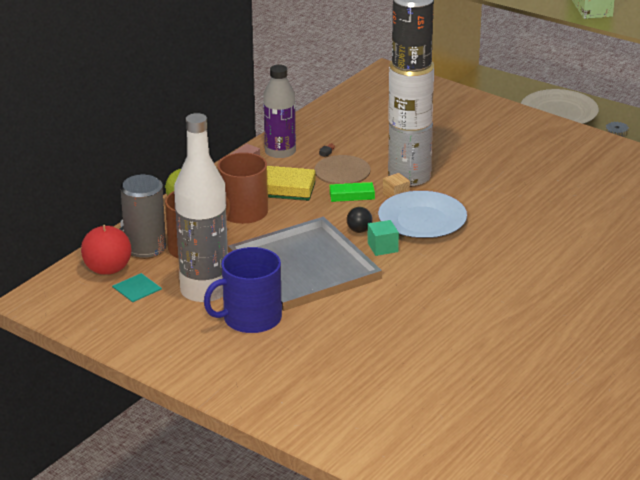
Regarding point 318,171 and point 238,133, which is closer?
point 318,171

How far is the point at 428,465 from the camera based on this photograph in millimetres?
2369

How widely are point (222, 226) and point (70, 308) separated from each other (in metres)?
0.269

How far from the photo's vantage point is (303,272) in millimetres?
2761

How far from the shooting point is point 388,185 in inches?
115.74

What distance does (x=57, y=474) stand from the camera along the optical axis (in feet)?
11.465

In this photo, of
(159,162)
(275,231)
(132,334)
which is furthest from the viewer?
(159,162)

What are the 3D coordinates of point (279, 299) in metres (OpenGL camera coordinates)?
(-0.061, -0.089, -2.630)

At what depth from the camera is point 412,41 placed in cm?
283.3

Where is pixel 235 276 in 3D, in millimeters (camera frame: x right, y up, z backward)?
(-125, -54, -2583)

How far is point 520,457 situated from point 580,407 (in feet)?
0.475

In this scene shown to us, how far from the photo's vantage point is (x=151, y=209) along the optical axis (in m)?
2.752

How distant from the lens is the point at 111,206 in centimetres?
340.4

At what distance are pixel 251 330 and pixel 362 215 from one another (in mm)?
324

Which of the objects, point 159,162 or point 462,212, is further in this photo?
point 159,162

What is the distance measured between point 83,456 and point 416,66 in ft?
3.868

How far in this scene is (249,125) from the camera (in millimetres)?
3695
